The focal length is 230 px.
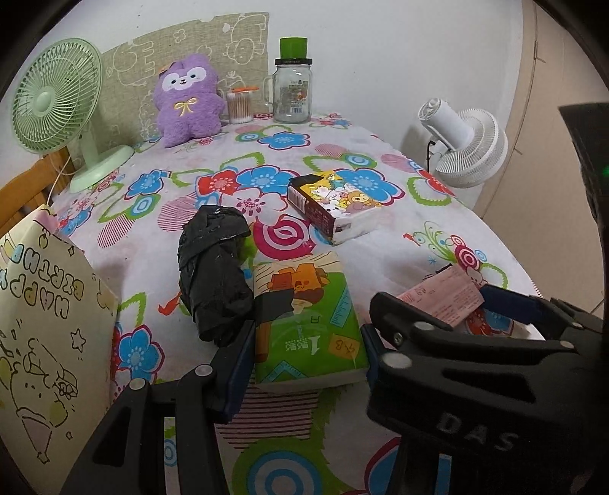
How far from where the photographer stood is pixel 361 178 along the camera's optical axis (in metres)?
0.25

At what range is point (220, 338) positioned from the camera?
4.55 inches

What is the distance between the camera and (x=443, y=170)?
0.56 meters

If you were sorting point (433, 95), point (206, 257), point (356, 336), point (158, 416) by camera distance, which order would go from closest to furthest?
point (158, 416)
point (356, 336)
point (206, 257)
point (433, 95)

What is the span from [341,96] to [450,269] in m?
0.57

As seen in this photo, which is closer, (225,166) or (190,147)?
(225,166)

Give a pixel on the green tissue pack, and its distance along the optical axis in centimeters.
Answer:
[305, 328], 10.6 centimeters

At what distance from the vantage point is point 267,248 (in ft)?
0.58

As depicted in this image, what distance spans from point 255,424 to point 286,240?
131 mm

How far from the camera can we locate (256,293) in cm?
12.4

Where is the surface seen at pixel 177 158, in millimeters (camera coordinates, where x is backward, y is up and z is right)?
(-303, 170, -204)

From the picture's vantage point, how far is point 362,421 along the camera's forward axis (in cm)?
9.9

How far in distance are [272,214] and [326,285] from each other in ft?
0.35

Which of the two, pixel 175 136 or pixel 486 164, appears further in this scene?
pixel 486 164

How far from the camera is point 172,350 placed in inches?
4.69

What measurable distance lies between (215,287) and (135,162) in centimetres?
39.0

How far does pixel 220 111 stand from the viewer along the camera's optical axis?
14.16 inches

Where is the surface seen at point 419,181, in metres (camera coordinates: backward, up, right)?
(-0.262, 0.108, 0.145)
